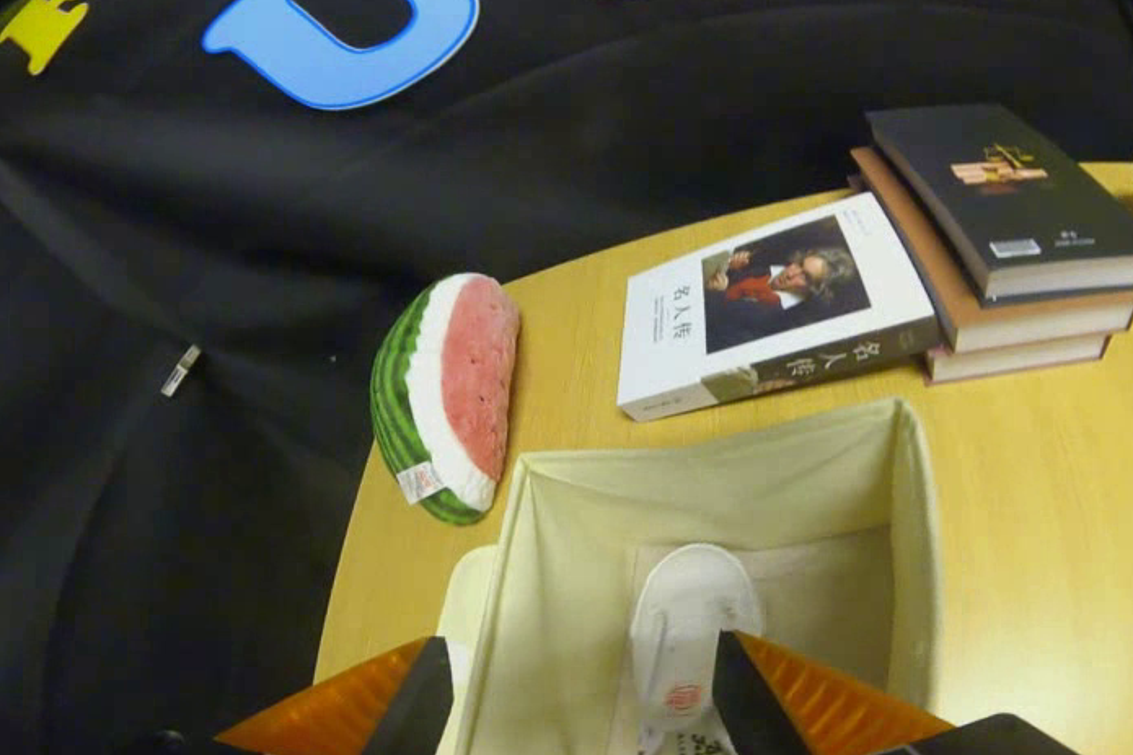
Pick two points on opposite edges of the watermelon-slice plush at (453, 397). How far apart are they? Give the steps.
True span ≈ 13.7 cm
Opposite edges: (370, 388), (508, 403)
Span in pixels = √((508 − 370)² + (403 − 388)²) = 139 px
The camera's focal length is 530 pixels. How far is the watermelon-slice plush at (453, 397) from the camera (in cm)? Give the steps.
Distance from the camera = focal length × true span / span in pixels = 530 × 13.7 / 139 = 52.2 cm
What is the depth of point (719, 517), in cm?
31.0
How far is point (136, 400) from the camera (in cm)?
69.4
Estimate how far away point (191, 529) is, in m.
0.745
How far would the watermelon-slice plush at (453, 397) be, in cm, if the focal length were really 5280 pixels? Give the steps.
Distance from the camera = focal length × true span / span in pixels = 5280 × 13.7 / 139 = 520.4 cm
